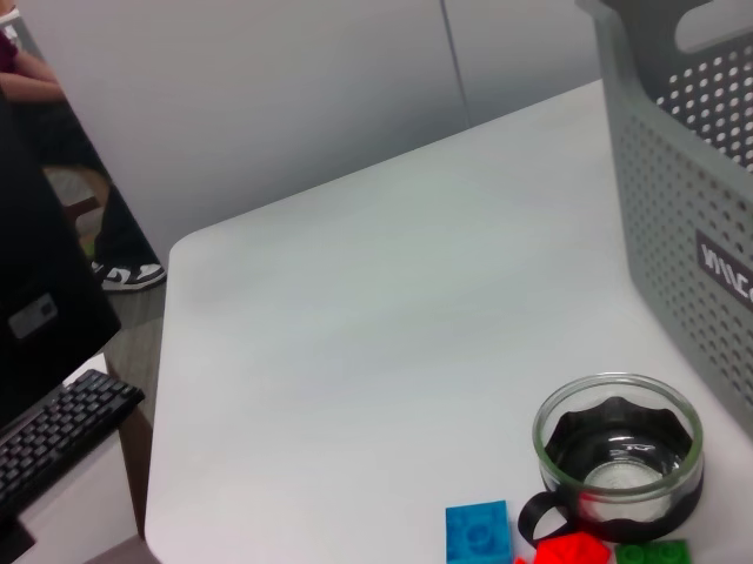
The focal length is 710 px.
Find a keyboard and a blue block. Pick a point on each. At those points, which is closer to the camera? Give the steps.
Keyboard: at (79, 417), depth ~ 84.3 cm
Blue block: at (477, 528), depth ~ 36.0 cm
Comparison: 36.0 < 84.3
Answer: blue block
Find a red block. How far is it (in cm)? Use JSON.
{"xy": [573, 546], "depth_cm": 33.4}
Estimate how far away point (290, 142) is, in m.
0.774
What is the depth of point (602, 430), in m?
0.375
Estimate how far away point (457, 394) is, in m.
0.450
